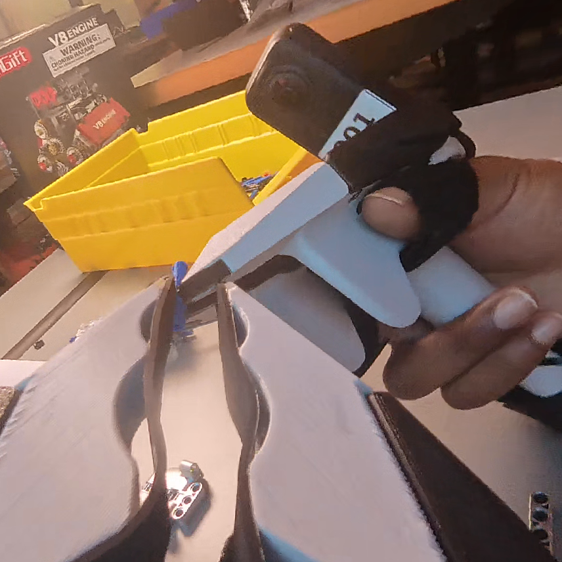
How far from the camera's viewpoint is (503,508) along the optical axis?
7.7 centimetres

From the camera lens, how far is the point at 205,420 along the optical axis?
12.77 inches

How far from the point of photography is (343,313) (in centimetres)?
20.8

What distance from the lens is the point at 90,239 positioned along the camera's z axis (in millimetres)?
573

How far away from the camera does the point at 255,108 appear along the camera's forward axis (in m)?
0.283

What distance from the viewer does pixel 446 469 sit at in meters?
0.083

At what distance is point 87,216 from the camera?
54.7 cm

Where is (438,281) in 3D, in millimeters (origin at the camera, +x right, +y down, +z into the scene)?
(59, 2, 219)

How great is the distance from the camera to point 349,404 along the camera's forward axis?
95 mm

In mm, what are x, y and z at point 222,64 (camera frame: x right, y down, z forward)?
(-80, -266, 704)

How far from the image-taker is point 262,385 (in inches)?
3.81

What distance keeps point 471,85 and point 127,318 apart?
202.9 cm

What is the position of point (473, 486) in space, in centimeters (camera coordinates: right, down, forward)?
(2.8, 3.1, 8.0)
